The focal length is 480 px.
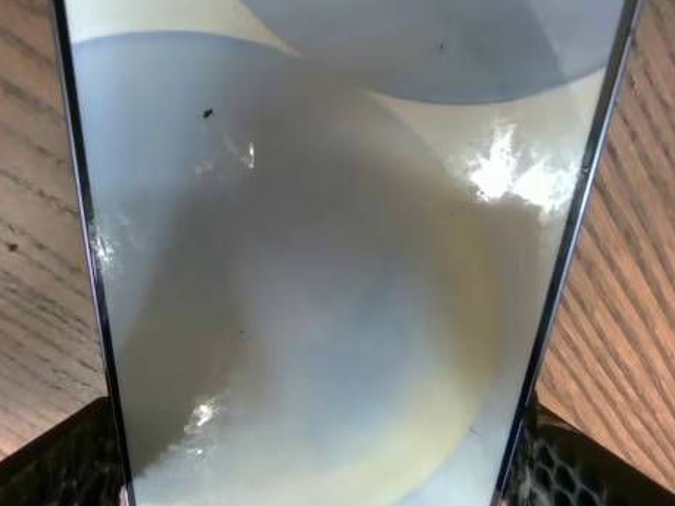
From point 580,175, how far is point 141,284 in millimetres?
70

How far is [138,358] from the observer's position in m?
0.082

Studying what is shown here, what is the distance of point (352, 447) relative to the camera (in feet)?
0.294

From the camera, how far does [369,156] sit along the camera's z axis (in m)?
0.072

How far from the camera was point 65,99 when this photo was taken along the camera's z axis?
86 millimetres

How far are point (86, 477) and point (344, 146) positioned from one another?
6.8 cm

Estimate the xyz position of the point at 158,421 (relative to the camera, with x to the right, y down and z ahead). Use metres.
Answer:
(-0.033, 0.031, 0.086)

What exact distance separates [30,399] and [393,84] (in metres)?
0.118

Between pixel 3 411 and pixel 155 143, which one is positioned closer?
pixel 155 143

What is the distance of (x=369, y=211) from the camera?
0.075 meters

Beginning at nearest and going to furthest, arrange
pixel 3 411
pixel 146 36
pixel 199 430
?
pixel 146 36, pixel 199 430, pixel 3 411

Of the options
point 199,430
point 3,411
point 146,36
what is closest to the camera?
point 146,36

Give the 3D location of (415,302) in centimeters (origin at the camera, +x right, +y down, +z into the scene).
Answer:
(1.3, 0.8, 8.0)

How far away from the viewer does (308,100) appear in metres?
0.070

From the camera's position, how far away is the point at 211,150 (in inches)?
2.81

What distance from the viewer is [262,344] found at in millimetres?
82

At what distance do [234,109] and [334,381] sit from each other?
0.159ft

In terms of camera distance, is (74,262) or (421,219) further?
(74,262)

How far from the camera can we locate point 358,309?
80mm

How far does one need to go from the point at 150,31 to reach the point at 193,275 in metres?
0.037

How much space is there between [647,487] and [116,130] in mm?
88

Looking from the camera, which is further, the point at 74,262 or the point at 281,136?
the point at 74,262

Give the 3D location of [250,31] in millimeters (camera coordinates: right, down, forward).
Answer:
(-12, -31, 66)
